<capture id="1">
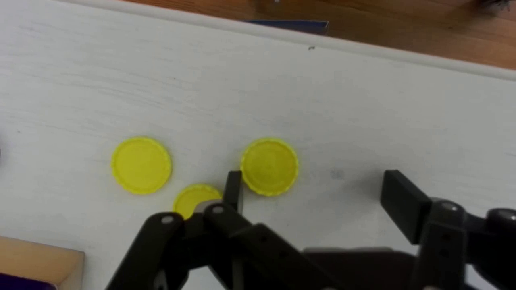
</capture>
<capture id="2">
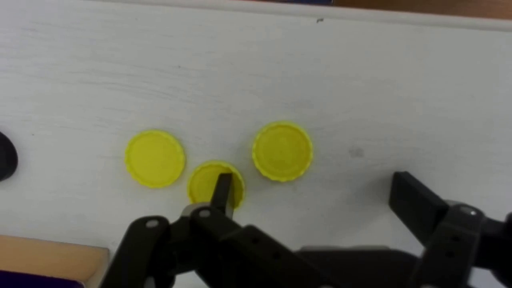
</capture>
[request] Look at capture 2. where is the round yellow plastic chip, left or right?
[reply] left
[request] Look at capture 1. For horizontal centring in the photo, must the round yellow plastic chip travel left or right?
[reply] right
